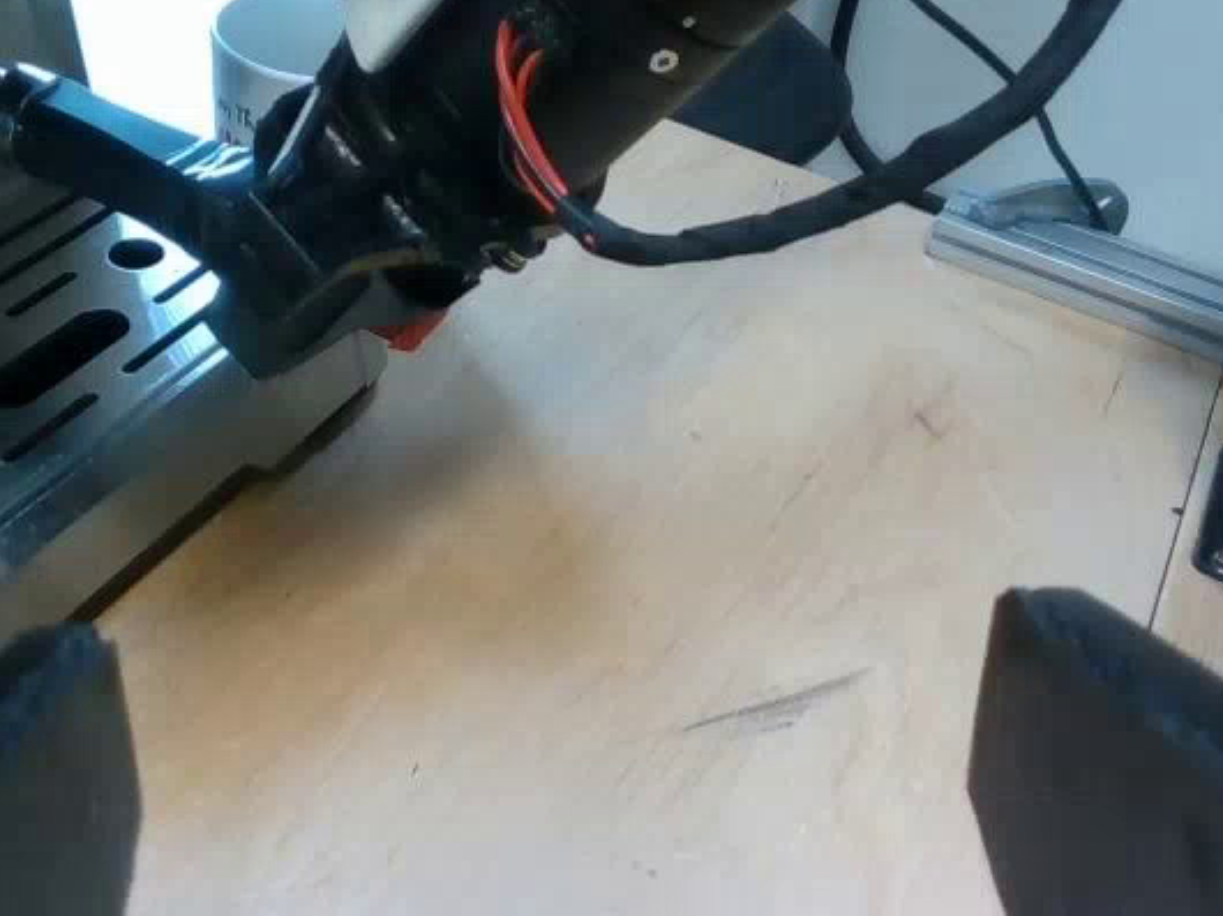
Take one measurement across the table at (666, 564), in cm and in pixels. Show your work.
True size: about 34.6 cm
Opposite edges: (167, 564), (1164, 564)
Apparent size = 1164 - 167 = 997 px
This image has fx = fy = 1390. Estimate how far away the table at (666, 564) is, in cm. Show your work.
Depth = focal length * true size / apparent size = 1390 * 34.6 / 997 = 48.2 cm
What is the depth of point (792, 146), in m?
1.088
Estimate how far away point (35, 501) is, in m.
0.392
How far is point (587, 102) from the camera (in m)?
0.295
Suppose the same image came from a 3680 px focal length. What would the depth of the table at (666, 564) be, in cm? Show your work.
Depth = focal length * true size / apparent size = 3680 * 34.6 / 997 = 127.7 cm
